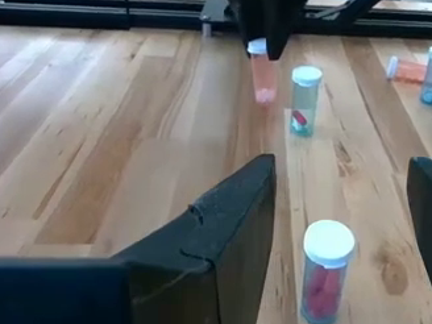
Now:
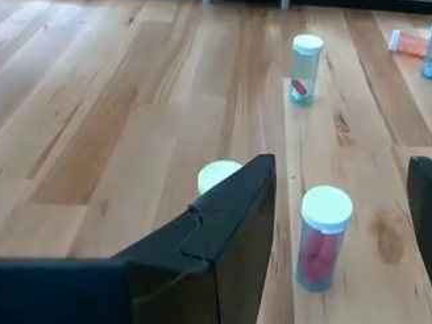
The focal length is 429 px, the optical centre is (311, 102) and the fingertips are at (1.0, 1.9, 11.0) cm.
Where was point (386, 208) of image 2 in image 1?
[389, 240]
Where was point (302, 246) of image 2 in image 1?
[305, 282]
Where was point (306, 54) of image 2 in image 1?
[305, 85]
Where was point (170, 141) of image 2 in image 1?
[173, 177]
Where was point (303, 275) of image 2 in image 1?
[308, 310]
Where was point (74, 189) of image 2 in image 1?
[79, 228]
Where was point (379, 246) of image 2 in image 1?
[383, 278]
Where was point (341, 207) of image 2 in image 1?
[343, 241]
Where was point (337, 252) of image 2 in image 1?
[340, 287]
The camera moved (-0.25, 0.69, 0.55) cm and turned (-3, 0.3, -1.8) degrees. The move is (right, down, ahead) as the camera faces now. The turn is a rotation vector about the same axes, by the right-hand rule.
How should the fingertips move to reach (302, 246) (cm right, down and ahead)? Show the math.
Same point in image 1: (305, 282)
Lens distortion: small, but there's too little parallax to triangulate reliably
Estimated depth ≈ 23.2 cm
Right of the camera = (x - centre x) * depth / focal length = (302 - 311) * 23.2 / 429 = -0.5 cm
Down from the camera = (y - centre y) * depth / focal length = (246 - 102) * 23.2 / 429 = 7.8 cm
From the fingertips = (right, down, depth) - fingertips = (-0.5, 7.8, 23.2) - (1.0, 1.9, 11.0) = (-1.5, 5.9, 12.2) cm
Is that point where the fingertips would close? no
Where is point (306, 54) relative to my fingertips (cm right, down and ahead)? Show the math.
Same point in image 1: (305, 85)
Lens distortion: small
Without the rotation = (305, 85) rotated by (3, -0.3, 1.8) degrees = (304, 62)
Shift in y = 62 - 54 = 8 px, too small to triangulate
Estimated depth ≈ 36.8 cm
Right of the camera = (x - centre x) * depth / focal length = (306 - 311) * 36.8 / 429 = -0.4 cm
Down from the camera = (y - centre y) * depth / focal length = (54 - 102) * 36.8 / 429 = -4.1 cm
From the fingertips = (right, down, depth) - fingertips = (-0.4, -4.1, 36.8) - (1.0, 1.9, 11.0) = (-1.4, -6.0, 25.8) cm
Is that point where the fingertips would close? no
